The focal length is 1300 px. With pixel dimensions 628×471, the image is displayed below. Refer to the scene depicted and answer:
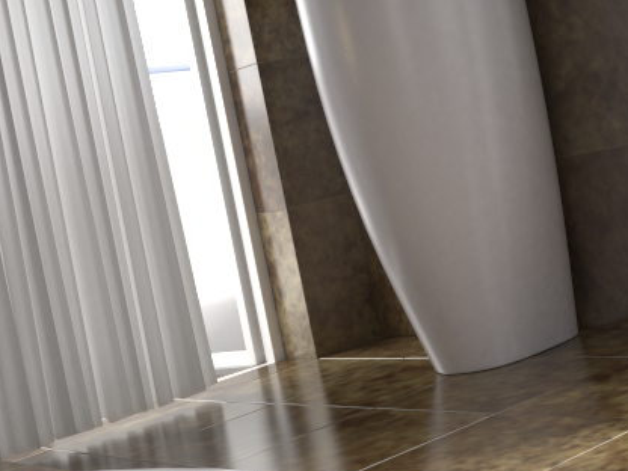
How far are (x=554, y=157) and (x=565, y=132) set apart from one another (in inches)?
2.6

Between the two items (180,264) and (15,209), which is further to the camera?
(180,264)

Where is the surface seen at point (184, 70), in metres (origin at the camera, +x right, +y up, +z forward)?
(-0.33, 0.42, 3.34)

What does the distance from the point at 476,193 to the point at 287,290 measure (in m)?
0.89

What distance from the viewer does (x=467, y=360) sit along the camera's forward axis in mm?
2545

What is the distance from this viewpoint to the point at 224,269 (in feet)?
11.1

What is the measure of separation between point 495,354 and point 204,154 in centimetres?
111

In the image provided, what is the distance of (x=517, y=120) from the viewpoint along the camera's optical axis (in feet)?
8.09

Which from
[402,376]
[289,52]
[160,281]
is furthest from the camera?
[289,52]

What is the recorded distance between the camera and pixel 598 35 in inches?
98.5

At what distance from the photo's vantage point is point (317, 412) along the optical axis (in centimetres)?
252

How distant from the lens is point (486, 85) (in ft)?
7.95

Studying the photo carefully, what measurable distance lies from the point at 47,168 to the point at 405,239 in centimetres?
80

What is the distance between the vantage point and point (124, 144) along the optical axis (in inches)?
115

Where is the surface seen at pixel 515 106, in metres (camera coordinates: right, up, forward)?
(0.38, 0.24, 2.46)

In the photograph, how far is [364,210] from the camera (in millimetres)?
2568

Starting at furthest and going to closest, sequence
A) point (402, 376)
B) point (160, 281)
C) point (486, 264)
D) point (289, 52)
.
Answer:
point (289, 52) → point (160, 281) → point (402, 376) → point (486, 264)

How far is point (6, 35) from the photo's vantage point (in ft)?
9.01

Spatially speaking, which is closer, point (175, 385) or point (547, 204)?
point (547, 204)

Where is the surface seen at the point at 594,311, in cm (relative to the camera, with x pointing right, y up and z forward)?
(57, -15, 268)

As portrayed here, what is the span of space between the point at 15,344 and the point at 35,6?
0.70 m

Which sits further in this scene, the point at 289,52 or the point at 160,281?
the point at 289,52

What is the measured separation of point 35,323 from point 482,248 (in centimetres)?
95
